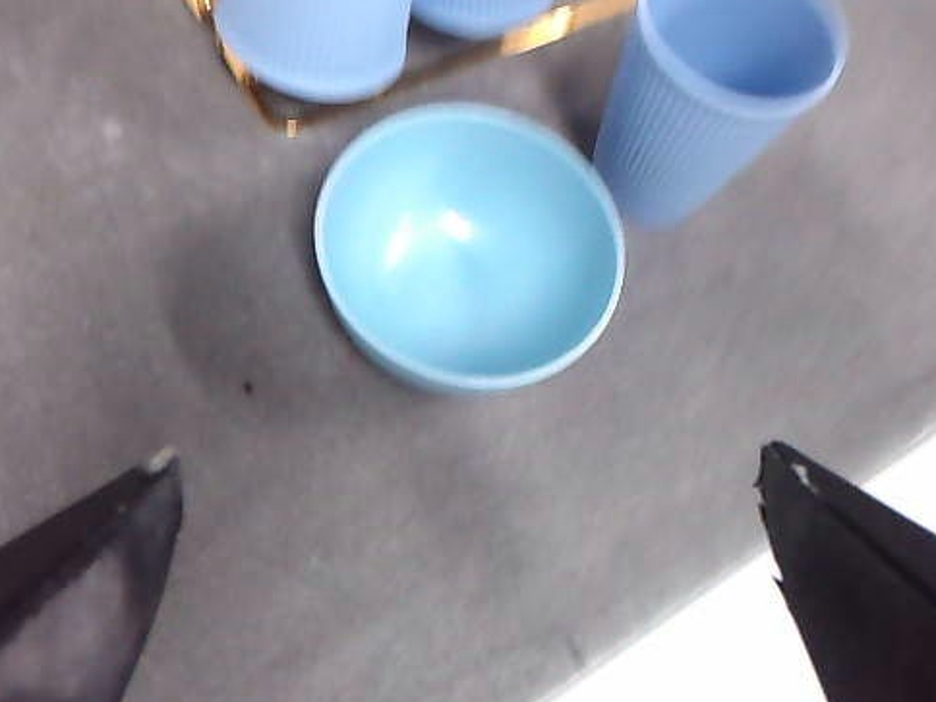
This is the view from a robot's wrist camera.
The bowl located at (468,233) appears at a camera distance of 384 mm.
The side offset from the fingertips to the bowl works out to 3 mm to the left.
